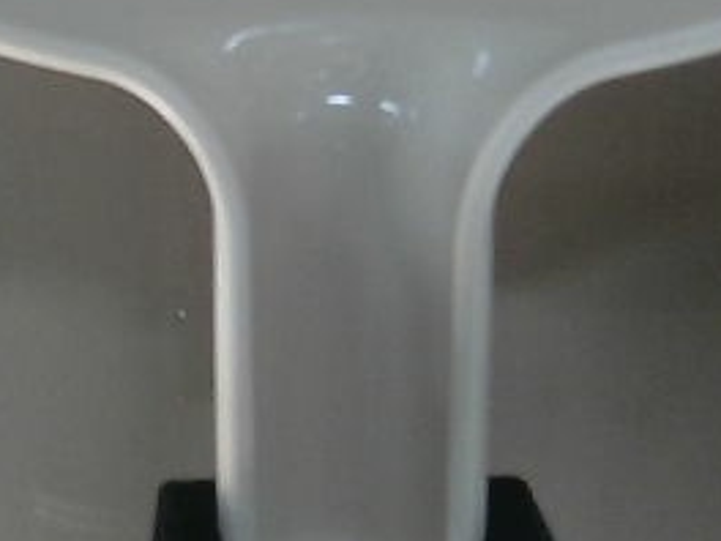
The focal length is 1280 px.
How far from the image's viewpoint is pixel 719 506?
0.729 feet

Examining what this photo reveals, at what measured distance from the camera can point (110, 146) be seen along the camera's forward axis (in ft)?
0.666

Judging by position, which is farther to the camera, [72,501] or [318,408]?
[72,501]

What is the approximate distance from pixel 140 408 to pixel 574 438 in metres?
0.073

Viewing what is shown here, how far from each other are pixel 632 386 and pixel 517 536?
0.079 m

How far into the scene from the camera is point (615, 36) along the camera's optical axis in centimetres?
14.5

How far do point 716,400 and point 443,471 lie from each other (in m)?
0.082

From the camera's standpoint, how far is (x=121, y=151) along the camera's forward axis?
20.3cm

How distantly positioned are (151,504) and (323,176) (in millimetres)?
95

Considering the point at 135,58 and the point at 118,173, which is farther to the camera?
the point at 118,173

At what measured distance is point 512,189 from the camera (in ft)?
0.674

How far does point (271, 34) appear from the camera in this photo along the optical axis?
15.6 centimetres

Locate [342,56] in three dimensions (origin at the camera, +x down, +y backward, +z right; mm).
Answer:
(-26, -154, -2)

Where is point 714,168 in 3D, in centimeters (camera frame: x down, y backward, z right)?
(-1.6, -20.4, 5.5)

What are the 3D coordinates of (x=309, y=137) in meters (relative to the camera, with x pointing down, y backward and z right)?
(-0.016, -0.151, -0.006)

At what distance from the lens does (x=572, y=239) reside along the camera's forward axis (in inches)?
8.18

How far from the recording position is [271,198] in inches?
5.86

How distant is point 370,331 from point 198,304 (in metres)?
0.067

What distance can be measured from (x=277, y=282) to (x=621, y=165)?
0.252 feet

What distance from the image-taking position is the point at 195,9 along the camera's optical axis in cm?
16.5

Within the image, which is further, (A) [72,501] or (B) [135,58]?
(A) [72,501]
